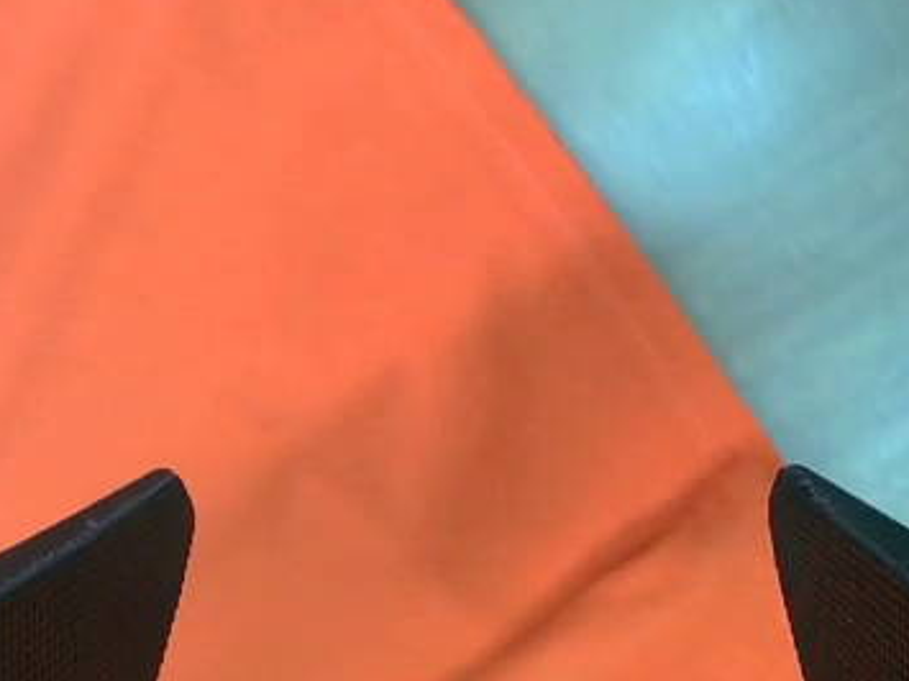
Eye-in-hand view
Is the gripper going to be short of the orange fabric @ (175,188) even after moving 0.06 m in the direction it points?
Yep
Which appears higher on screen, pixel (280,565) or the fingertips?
In the frame, the fingertips appear higher than pixel (280,565).
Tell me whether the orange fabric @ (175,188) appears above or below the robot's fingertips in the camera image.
In the camera image, the orange fabric @ (175,188) is above the robot's fingertips.
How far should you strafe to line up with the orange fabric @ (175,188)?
Best guess: 3.0 in left.
